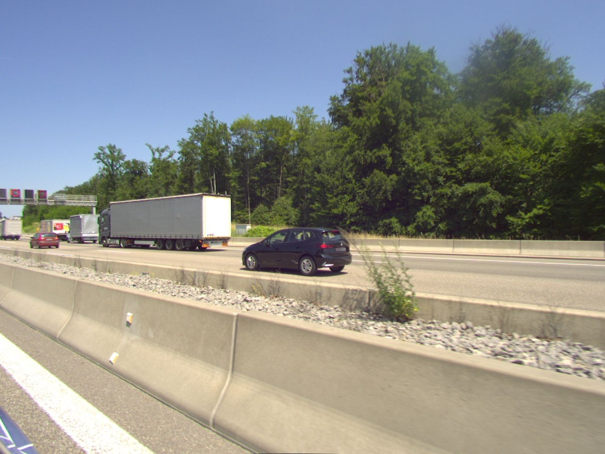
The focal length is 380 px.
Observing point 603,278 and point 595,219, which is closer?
point 603,278

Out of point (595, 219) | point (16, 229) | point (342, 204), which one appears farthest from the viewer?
point (16, 229)

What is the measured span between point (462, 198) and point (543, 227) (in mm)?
7950

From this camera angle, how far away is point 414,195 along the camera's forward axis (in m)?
40.5

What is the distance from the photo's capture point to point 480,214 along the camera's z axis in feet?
141

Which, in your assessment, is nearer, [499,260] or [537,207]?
[499,260]

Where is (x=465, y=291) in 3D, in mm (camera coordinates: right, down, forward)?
(3878, 1494, 9088)

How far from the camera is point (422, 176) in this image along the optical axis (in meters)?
40.3

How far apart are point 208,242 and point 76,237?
1165 inches

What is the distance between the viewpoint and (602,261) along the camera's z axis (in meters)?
16.8

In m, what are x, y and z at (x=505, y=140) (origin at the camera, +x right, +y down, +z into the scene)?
(23.73, -9.86, 44.65)

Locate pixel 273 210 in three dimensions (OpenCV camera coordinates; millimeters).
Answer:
(-5094, -2672, 65173)

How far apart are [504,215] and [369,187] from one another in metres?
14.3

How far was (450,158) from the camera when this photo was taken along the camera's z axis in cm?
4186

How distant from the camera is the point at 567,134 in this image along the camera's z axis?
37.3 m

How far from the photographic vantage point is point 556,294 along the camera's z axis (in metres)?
8.59

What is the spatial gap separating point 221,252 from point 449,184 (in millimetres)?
26303

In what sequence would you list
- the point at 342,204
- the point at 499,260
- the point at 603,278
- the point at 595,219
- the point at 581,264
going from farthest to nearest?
the point at 342,204
the point at 595,219
the point at 499,260
the point at 581,264
the point at 603,278

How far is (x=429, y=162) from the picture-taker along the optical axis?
141ft

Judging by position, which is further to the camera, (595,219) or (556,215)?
(556,215)

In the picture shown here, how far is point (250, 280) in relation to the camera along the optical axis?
1152 centimetres

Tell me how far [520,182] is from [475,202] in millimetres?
5548

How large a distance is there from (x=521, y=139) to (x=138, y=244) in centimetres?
3677
